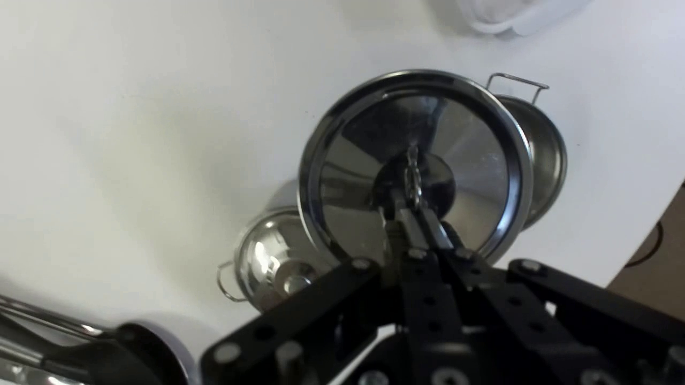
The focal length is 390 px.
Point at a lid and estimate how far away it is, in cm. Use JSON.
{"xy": [421, 108], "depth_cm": 17.5}
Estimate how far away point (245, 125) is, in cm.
30.4
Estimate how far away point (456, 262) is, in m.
0.126
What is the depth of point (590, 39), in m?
0.255
